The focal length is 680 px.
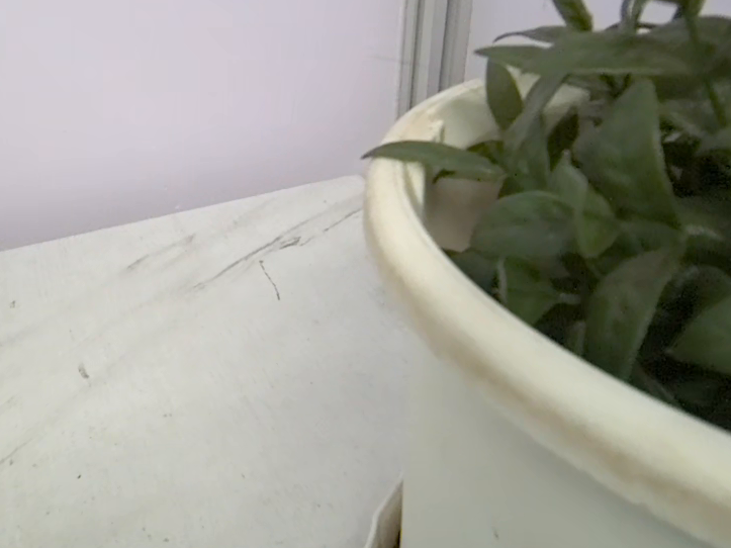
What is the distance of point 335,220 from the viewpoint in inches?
16.90

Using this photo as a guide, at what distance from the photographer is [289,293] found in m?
0.36

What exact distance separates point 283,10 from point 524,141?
12.38 inches

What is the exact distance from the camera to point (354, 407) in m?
0.30

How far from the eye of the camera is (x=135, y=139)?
0.41 m

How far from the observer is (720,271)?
4.68 inches

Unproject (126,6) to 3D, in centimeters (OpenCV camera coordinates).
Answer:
(-13.8, -14.4, 36.9)

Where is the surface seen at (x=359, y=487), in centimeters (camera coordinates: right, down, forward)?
(-0.5, 7.5, 26.4)

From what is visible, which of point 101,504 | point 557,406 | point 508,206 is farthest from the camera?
point 101,504

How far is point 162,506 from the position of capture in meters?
0.25

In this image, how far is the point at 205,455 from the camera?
0.880ft

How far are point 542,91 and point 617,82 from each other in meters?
0.01

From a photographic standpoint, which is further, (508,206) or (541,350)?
(508,206)

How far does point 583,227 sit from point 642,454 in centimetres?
4.4

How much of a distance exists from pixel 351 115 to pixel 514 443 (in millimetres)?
390

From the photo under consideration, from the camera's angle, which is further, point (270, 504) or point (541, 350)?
point (270, 504)

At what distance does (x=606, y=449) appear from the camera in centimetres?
9.6

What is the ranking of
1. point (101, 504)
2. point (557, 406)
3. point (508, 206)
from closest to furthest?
1. point (557, 406)
2. point (508, 206)
3. point (101, 504)

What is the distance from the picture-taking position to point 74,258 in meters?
0.37

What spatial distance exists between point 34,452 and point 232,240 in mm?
175

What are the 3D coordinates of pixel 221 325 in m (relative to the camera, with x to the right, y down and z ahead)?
(-0.074, 0.024, 0.336)
